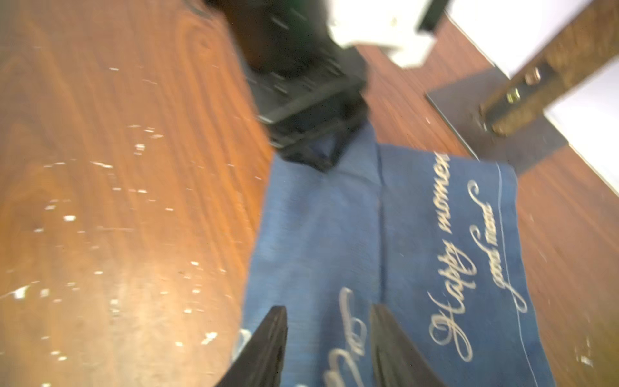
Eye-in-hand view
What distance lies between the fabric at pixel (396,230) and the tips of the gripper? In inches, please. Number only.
5

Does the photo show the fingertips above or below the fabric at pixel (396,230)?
below

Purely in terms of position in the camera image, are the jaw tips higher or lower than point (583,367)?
higher

